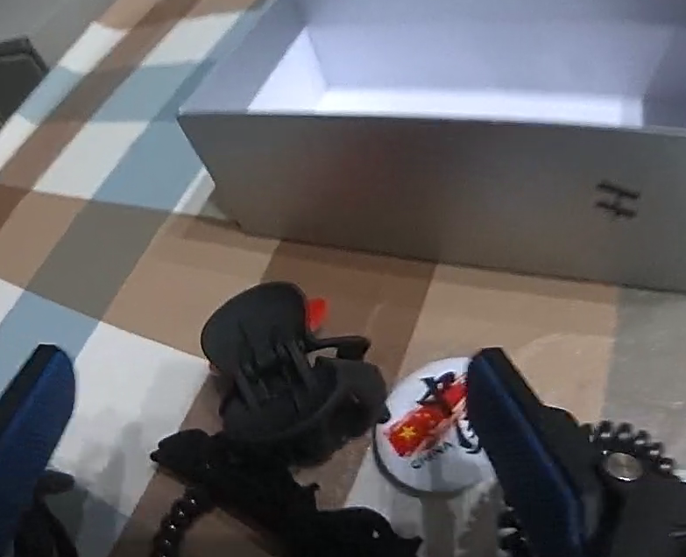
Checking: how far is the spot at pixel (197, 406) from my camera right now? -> Approx. 7.0 inches
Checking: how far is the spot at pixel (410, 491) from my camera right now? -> Approx. 5.7 inches
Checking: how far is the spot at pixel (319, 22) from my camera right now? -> Approx. 8.9 inches
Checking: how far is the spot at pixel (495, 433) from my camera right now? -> Approx. 3.9 inches
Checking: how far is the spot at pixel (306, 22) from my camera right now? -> Approx. 9.0 inches
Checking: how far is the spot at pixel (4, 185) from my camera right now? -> Approx. 12.2 inches
